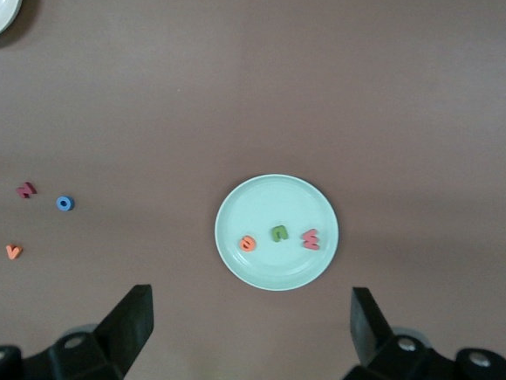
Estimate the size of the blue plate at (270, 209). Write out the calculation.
Real size ≈ 19.8 cm
Edge pixels: (215, 232), (338, 232)
Size in pixels = 338 - 215 = 123 px
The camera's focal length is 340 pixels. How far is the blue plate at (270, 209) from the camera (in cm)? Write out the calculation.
Distance from the camera = focal length * real size / size in pixels = 340 * 19.8 / 123 = 54.7 cm
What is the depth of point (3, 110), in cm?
55.3
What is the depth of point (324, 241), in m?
0.557
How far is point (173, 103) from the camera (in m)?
0.536
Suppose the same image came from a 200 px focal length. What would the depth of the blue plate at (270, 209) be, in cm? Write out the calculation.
Distance from the camera = focal length * real size / size in pixels = 200 * 19.8 / 123 = 32.2 cm
